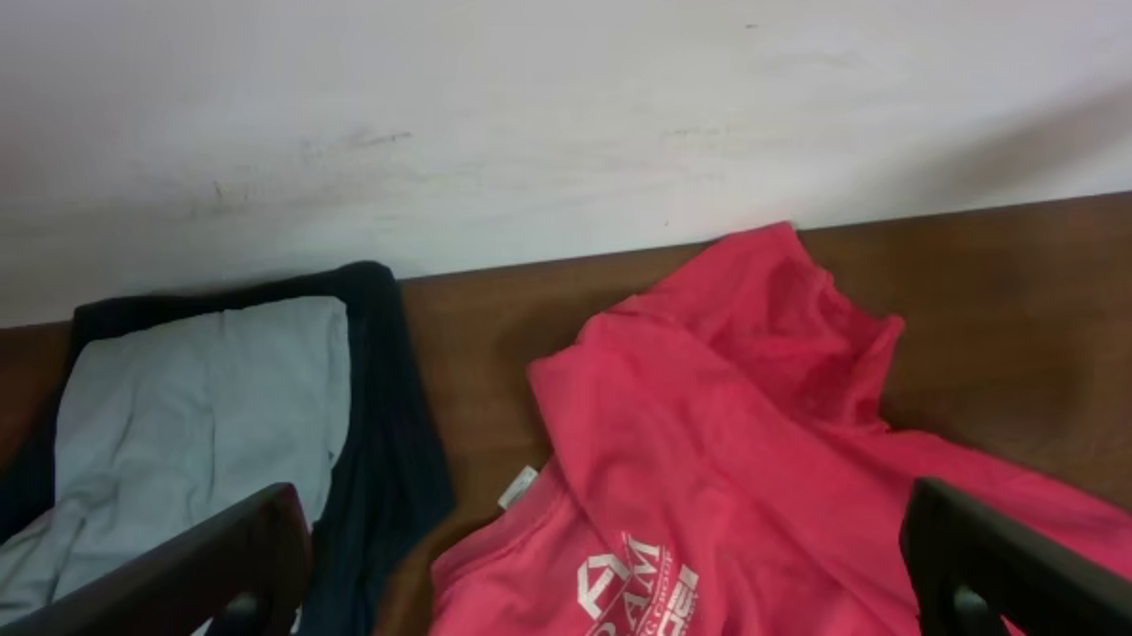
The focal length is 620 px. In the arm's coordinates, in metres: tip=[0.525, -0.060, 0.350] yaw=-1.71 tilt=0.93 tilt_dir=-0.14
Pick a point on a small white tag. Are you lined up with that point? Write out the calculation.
Small white tag: at (517, 490)
Going straight down, the gripper lands at: (603, 590)
Gap right in the picture ≈ -0.063 m
Gap up in the picture ≈ 0.066 m
Picture right, in the arm's axes = (cos(yaw), sin(yaw)) = (cos(-1.71), sin(-1.71)) = (-0.139, -0.990)
Picture up, in the arm's axes = (-sin(yaw), cos(yaw)) = (0.990, -0.139)
Move = gap right · picture right + gap up · picture up = -0.063 · (-0.139, -0.990) + 0.066 · (0.990, -0.139) = (0.074, 0.053) m
New position = tip + move = (0.525, -0.060) + (0.074, 0.053) = (0.599, -0.007) m
Length of the move = √(0.074² + 0.053²) = 0.091 m
Lined up (within 0.02 m)? 0.091 ≥ 0.02, so no
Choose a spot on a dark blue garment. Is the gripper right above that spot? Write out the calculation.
Dark blue garment: at (390, 502)
Going straight down, the gripper lands at: (603, 590)
Gap right in the picture ≈ -0.147 m
Gap up in the picture ≈ 0.053 m
Picture right, in the arm's axes = (cos(yaw), sin(yaw)) = (cos(-1.71), sin(-1.71)) = (-0.139, -0.990)
Picture up, in the arm's axes = (-sin(yaw), cos(yaw)) = (0.990, -0.139)
Move = gap right · picture right + gap up · picture up = -0.147 · (-0.139, -0.990) + 0.053 · (0.990, -0.139) = (0.073, 0.138) m
New position = tip + move = (0.525, -0.060) + (0.073, 0.138) = (0.598, 0.078) m
Length of the move = √(0.073² + 0.138²) = 0.156 m
Lined up (within 0.02 m)? 0.156 ≥ 0.02, so no
